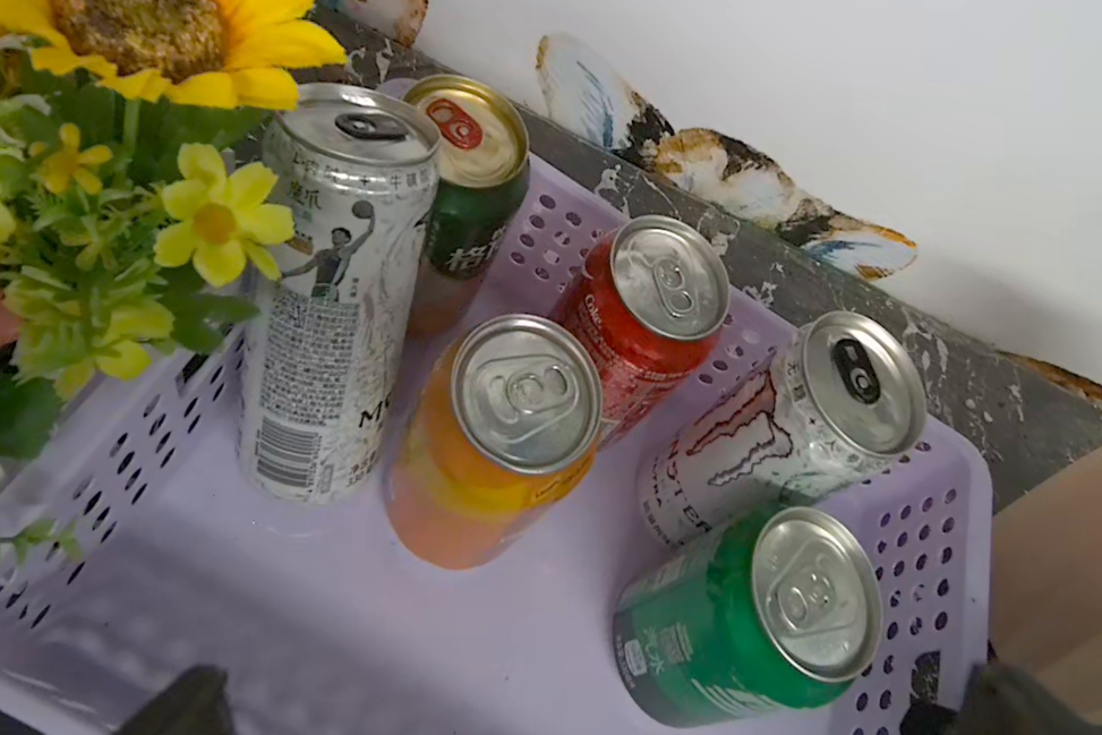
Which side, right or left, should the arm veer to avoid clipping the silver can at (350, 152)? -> right
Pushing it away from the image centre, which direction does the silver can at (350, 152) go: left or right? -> left
